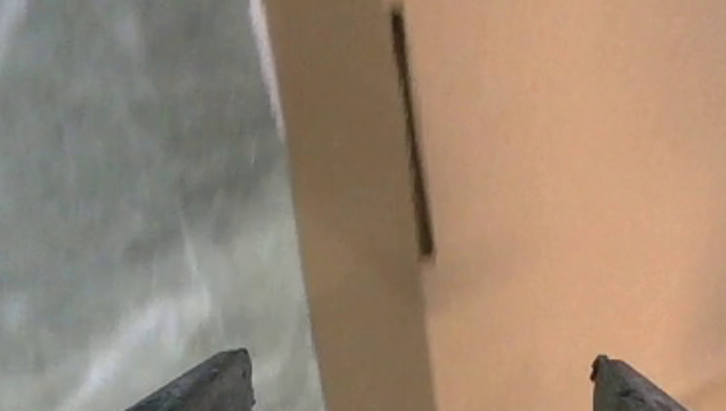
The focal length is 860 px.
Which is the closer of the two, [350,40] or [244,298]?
[350,40]

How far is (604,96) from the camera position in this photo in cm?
23.2

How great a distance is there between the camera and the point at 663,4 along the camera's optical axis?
24.5 cm

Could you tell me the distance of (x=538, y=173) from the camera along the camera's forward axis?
221 millimetres

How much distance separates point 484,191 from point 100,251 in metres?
0.10

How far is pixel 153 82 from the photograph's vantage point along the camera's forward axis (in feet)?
0.77

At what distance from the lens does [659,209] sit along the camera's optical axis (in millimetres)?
245

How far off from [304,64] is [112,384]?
3.87 inches

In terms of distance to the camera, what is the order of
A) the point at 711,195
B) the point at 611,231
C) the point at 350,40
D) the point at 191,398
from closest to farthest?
the point at 191,398
the point at 350,40
the point at 611,231
the point at 711,195

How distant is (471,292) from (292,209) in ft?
0.23

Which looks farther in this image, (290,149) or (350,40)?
(290,149)

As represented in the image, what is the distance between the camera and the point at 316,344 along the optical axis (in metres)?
0.26

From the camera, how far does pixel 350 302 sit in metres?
0.24

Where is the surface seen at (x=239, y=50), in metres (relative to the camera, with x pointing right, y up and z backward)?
(-0.034, 0.042, -0.247)

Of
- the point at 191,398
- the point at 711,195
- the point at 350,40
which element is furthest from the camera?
the point at 711,195

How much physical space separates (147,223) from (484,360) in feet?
0.32

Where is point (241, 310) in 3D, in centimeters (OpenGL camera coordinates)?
(-3.4, -3.0, -24.7)

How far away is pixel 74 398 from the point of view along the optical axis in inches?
8.84

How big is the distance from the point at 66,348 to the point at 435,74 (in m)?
0.12

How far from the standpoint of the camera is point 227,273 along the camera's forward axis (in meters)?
0.24

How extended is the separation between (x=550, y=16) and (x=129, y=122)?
4.43 inches

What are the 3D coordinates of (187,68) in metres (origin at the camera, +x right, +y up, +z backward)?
(-0.046, 0.036, -0.240)

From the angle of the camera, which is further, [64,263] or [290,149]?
[290,149]
